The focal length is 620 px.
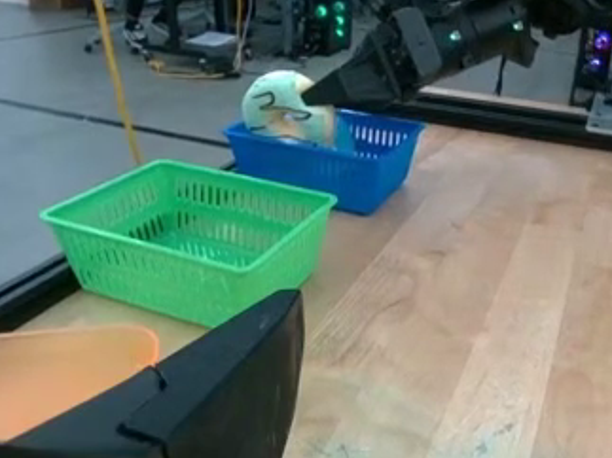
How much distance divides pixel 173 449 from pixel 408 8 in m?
0.427

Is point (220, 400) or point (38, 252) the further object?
point (38, 252)

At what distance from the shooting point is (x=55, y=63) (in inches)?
168.77

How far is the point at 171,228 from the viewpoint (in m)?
0.490

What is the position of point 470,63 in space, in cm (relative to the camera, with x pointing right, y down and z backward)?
(14.1, -14.1, -50.3)

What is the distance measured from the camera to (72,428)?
0.066 metres

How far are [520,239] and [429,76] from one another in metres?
0.150

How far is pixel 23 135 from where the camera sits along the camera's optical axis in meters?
3.131

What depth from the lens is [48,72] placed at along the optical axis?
13.264 feet

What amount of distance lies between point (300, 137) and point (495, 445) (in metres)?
0.325

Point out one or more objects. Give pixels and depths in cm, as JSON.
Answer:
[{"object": "held donut", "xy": [277, 103], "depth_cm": 53.0}]

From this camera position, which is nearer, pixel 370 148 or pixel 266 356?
pixel 266 356

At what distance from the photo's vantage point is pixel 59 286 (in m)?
0.423

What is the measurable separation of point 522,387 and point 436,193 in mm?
264

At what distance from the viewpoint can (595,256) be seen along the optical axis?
0.449m

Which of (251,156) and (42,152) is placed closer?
(251,156)

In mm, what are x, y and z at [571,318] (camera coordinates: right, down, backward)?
(173, 59, -380)

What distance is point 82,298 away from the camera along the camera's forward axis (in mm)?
423
